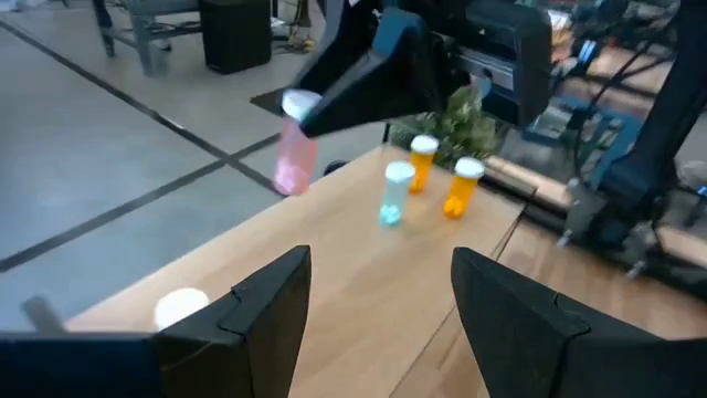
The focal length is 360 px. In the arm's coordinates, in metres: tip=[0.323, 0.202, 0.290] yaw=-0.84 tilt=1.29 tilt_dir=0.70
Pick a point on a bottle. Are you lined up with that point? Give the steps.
Bottle: at (425, 144)
Going straight down, the gripper lands: below the image
Offset right in the image ≈ 0.075 m
Offset up in the image ≈ 0.268 m
Image right, in the arm's axes = (cos(yaw), sin(yaw)) = (cos(-0.84), sin(-0.84)) = (0.667, -0.745)
Image up, in the arm's axes = (-sin(yaw), cos(yaw)) = (0.745, 0.667)
Move = offset right · image right + offset up · image up = 0.075 · (0.667, -0.745) + 0.268 · (0.745, 0.667) = (0.250, 0.123) m
Goal = tip + move = (0.323, 0.202) + (0.250, 0.123) = (0.573, 0.325) m
Length of the move = √(0.250² + 0.123²) = 0.279 m
Lined up (within 0.02 m)? 0.279 ≥ 0.02, so no
